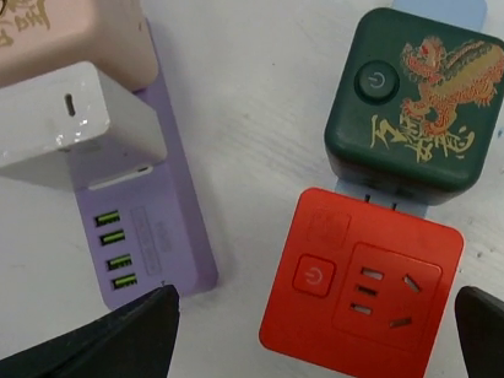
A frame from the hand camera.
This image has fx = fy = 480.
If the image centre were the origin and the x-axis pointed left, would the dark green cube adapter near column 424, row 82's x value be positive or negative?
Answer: Negative
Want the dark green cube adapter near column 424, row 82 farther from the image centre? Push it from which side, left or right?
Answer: Left
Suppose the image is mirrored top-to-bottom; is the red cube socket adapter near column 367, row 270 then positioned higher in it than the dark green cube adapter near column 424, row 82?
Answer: Yes
